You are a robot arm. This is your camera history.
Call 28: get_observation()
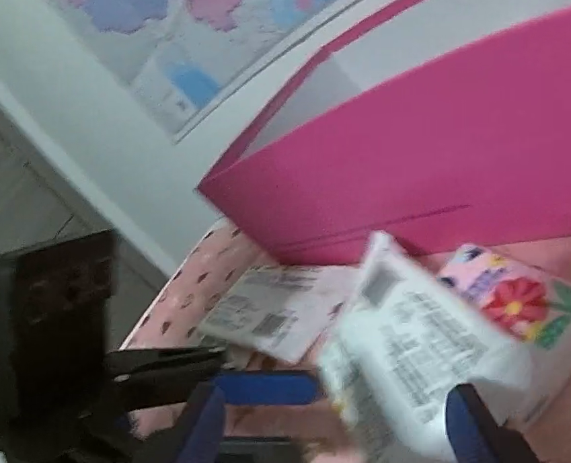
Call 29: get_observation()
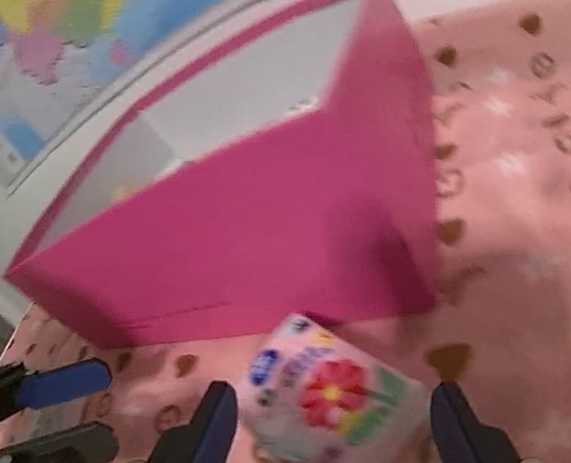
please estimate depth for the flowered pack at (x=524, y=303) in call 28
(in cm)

Maybe 12.9 cm.

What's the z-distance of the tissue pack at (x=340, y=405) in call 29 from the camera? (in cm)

Looks like 13.1 cm.

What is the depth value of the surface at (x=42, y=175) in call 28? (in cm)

Roughly 136.1 cm from the viewpoint.

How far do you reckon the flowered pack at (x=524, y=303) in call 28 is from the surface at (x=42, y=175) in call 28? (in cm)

Best guess: 161.0 cm.

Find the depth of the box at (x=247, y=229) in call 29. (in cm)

Close to 16.0 cm.

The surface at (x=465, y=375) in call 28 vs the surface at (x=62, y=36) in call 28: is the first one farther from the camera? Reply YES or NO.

NO

